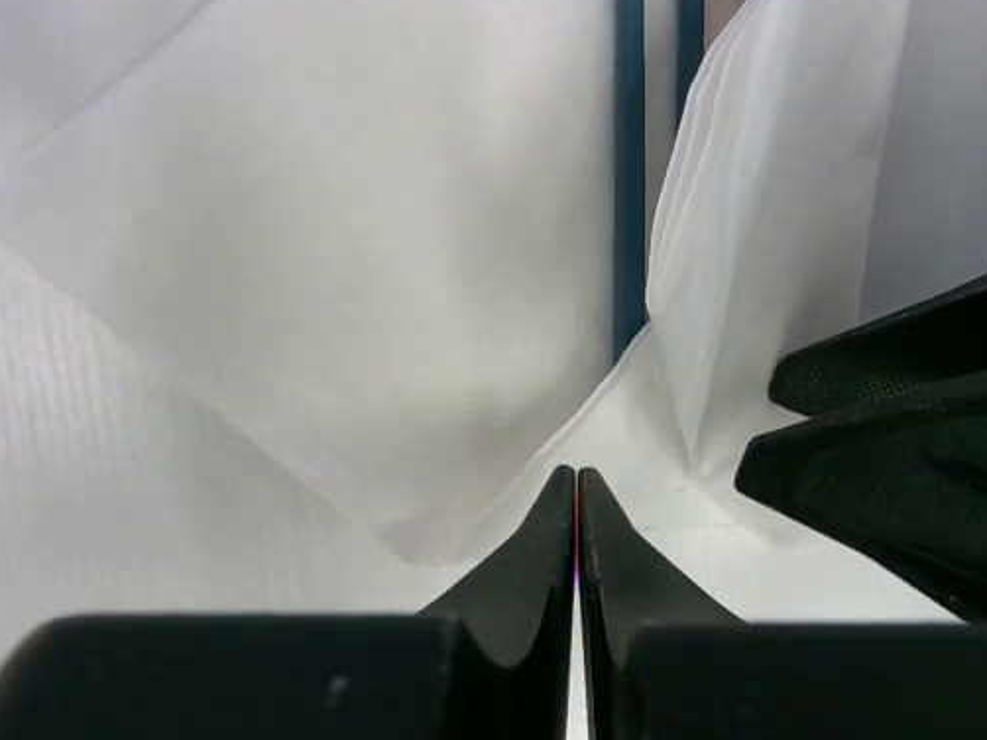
1. Which way is the paper napkin at (352, 221) from the fingertips, left or right, and how far in inches?
For the paper napkin at (352, 221): 1.7 inches left.
2. would 3.1 inches of forward travel leave the gripper short of the paper napkin at (352, 221)
True or false?
False
